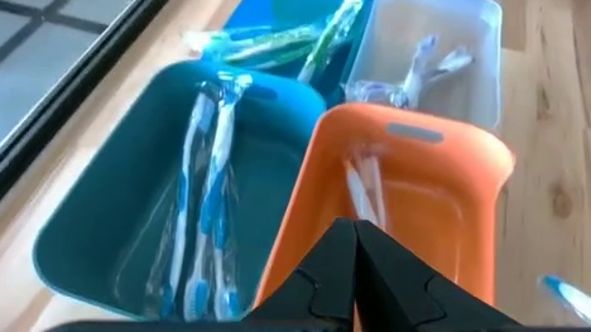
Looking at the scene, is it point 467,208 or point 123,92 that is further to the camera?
point 123,92

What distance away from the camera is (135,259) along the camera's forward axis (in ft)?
1.056

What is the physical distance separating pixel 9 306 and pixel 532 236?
0.414 metres

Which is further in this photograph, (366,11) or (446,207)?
(366,11)

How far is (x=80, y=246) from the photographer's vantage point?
284 mm

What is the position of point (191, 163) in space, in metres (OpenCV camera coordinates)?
(-0.083, -0.002, 0.332)

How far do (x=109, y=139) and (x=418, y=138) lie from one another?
0.757 ft

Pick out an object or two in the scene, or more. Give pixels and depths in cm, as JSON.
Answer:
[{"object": "orange bin", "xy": [426, 183], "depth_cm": 34.9}]

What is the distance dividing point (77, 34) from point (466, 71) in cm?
189.4

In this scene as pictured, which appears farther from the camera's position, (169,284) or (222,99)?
(222,99)

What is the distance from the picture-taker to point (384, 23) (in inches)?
17.88

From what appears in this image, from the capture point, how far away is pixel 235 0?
1.737ft

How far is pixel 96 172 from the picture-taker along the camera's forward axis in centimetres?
29.1

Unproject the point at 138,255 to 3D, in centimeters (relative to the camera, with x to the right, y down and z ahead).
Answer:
(-12.3, 7.0, 32.4)

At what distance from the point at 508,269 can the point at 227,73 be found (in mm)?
277

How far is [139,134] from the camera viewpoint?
1.070 feet

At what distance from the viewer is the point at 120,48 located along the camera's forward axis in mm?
469

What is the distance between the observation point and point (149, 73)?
45.4 centimetres
